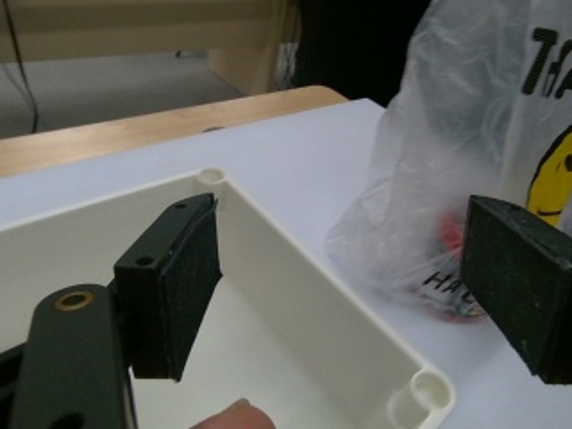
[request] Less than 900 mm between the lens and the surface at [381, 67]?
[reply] nope
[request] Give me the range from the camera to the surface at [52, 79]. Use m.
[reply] 1.937 m
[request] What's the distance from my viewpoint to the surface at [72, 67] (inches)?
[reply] 81.3 in
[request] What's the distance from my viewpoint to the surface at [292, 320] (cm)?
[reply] 23.3 cm
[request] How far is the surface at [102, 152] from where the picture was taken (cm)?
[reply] 41.8 cm
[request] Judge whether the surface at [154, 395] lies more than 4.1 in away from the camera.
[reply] yep
